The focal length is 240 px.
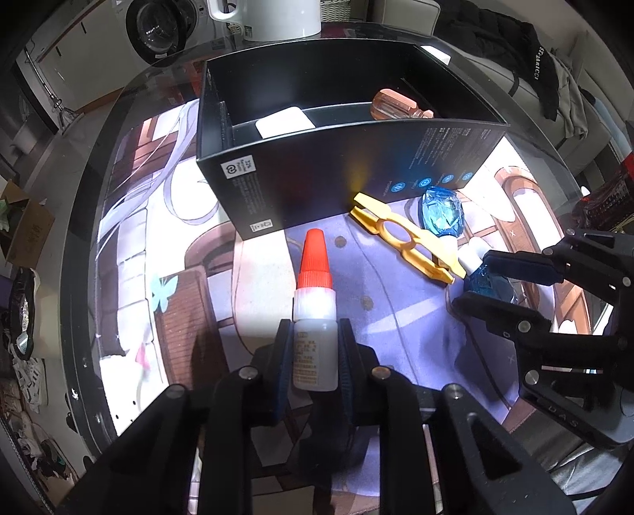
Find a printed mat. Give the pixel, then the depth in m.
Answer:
(258, 285), 0.138 m

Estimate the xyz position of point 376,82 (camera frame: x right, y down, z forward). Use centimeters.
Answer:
(5.5, -16.5, 17.2)

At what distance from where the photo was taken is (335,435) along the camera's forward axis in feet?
0.362

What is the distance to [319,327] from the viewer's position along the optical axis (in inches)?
4.41

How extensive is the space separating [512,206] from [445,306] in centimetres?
12.7

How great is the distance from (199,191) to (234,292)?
8.4 cm

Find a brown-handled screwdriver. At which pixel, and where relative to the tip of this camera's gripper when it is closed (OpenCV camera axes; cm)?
[400, 105], offset (5.8, -14.2, 0.3)

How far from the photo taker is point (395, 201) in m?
0.158

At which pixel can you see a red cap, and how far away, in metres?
(315, 264), 0.126 metres

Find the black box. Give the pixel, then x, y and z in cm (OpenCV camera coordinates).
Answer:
(357, 166), at (2.0, -4.7, 11.2)

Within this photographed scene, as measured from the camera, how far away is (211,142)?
0.102m

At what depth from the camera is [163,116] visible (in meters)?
0.198

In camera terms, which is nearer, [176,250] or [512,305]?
[512,305]

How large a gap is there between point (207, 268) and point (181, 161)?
0.346 ft

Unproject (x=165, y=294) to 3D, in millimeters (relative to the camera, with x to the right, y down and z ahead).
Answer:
(-97, 20, 135)

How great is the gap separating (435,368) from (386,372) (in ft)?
0.223

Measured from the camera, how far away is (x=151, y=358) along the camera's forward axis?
0.121 m

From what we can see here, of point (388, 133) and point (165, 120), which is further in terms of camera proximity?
point (165, 120)

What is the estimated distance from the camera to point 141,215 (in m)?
0.154

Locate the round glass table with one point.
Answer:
(91, 222)

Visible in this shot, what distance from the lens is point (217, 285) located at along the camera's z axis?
138 mm

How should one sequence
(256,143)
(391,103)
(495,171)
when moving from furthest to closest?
1. (495,171)
2. (391,103)
3. (256,143)
